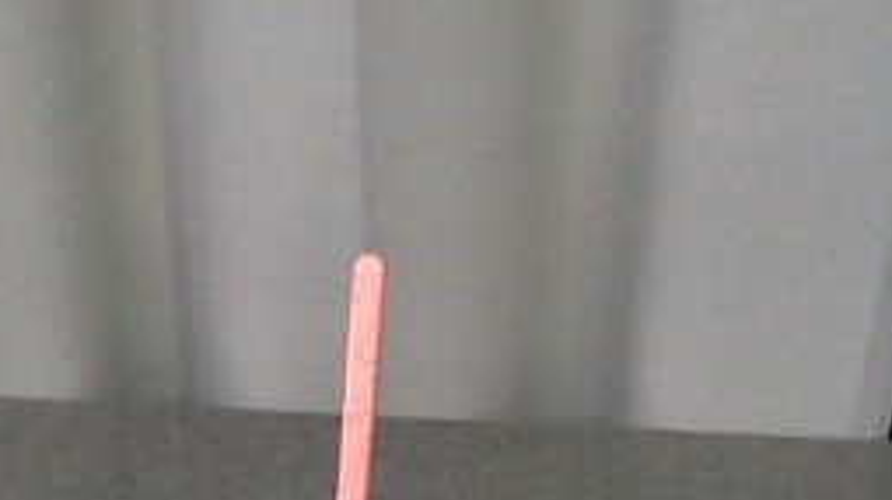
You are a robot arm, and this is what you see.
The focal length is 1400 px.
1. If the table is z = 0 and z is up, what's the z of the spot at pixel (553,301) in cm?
It's 4.8 cm up.
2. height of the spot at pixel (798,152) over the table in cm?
Its height is 13.5 cm.
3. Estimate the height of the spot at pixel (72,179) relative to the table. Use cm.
It's 11.2 cm up.
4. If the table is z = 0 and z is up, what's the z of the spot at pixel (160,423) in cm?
It's 0.0 cm up.
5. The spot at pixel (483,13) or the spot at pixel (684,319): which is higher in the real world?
It's the spot at pixel (483,13).
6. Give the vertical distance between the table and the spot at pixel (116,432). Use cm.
It's 0.0 cm up.
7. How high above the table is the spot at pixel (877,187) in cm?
Its height is 12.2 cm.
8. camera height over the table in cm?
The camera is at 34.9 cm.
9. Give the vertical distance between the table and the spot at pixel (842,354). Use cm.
It's 4.2 cm up.
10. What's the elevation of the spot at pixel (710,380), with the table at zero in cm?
Its height is 2.4 cm.
